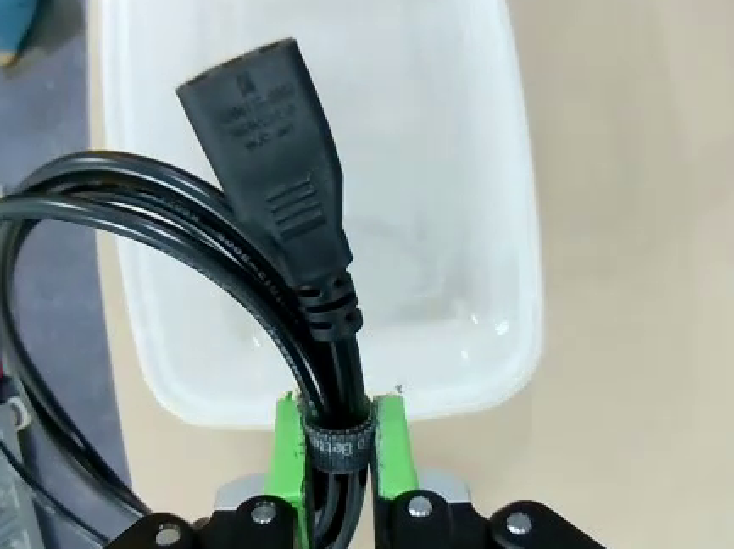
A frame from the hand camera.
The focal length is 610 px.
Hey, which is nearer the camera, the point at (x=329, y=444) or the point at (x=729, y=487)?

the point at (x=329, y=444)

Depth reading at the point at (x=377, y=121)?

396 mm

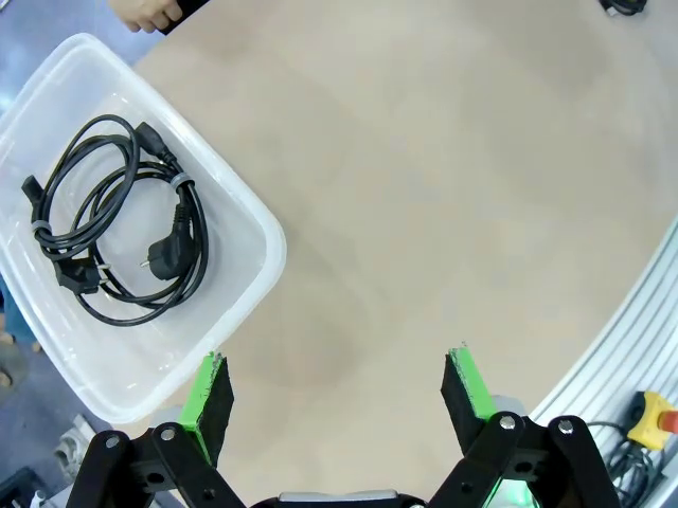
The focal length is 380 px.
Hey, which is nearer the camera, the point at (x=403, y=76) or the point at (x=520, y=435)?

the point at (x=520, y=435)

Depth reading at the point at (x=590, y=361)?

480 mm

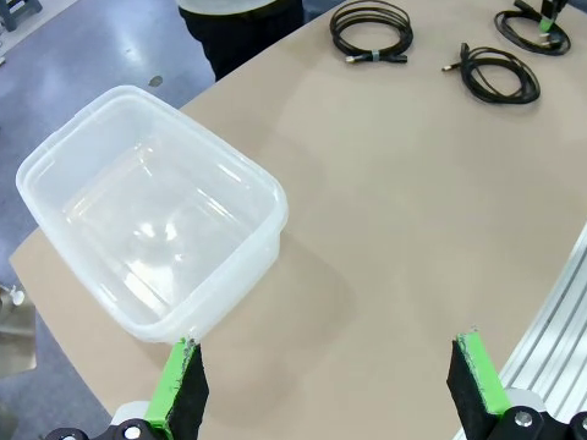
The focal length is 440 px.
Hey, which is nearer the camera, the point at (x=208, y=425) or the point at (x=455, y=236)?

the point at (x=208, y=425)

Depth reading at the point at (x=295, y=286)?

510 mm

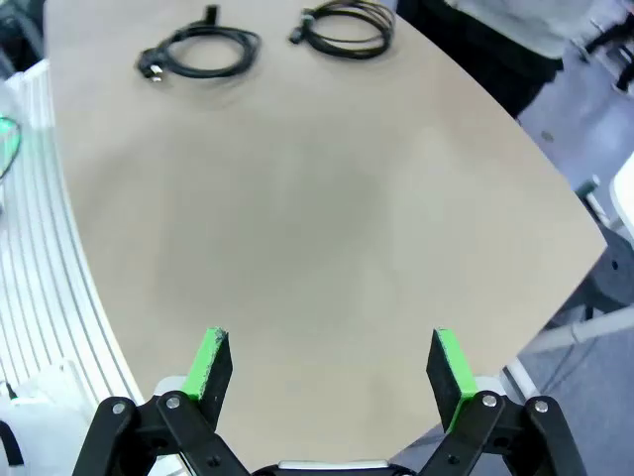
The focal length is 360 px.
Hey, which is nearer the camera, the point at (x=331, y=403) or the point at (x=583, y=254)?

the point at (x=331, y=403)

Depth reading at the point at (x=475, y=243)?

384 mm

